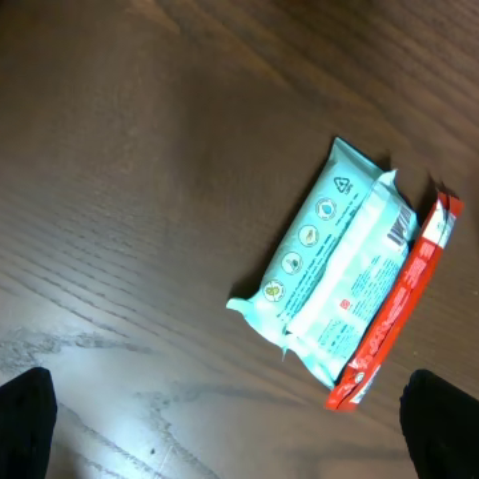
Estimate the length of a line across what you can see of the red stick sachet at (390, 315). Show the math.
Real size: about 15.8 cm
Opposite edges: (342, 410), (454, 193)
Apparent size = sqrt((454 - 342)^2 + (410 - 193)^2) = 244 px
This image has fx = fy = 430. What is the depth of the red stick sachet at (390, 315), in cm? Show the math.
Depth = focal length * real size / apparent size = 430 * 15.8 / 244 = 27.8 cm
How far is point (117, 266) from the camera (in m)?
0.263
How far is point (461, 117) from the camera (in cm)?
27.9
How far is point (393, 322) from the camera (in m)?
0.267
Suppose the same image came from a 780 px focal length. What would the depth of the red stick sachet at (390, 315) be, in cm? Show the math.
Depth = focal length * real size / apparent size = 780 * 15.8 / 244 = 50.5 cm
